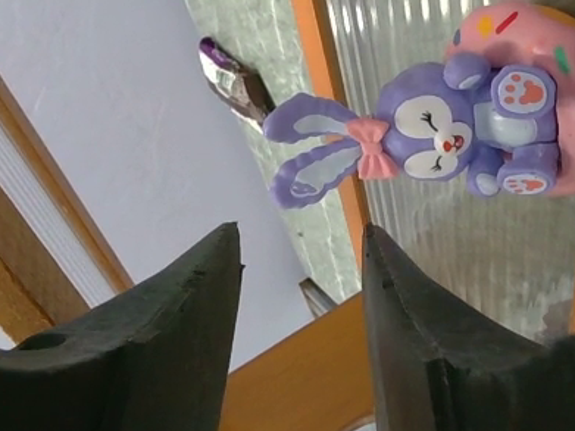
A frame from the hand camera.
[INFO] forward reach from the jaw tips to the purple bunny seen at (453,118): 3.4 cm
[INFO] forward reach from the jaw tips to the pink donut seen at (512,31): 4.5 cm
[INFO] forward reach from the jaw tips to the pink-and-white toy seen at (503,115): 2.7 cm
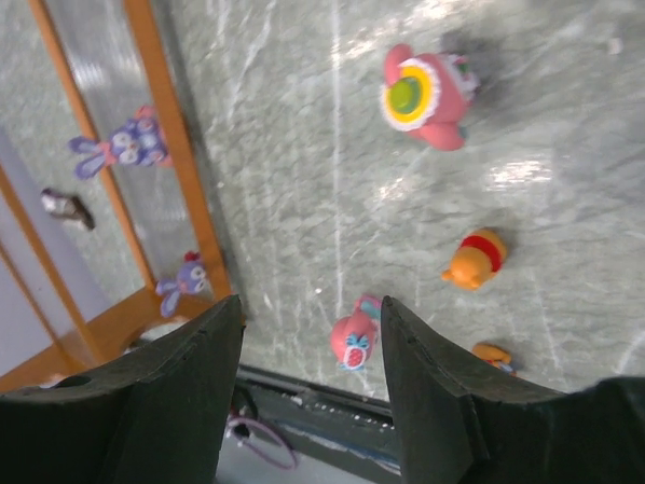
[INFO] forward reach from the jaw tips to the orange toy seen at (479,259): 7.7 cm
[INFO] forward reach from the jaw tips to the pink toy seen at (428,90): 10.5 cm
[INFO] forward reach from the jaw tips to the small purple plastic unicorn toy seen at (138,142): 25.7 cm
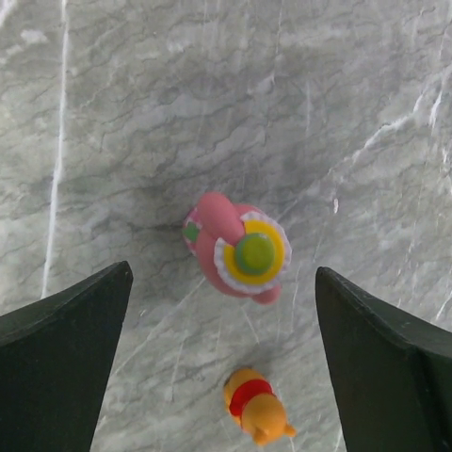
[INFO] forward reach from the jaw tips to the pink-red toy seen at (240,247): 0.7 cm
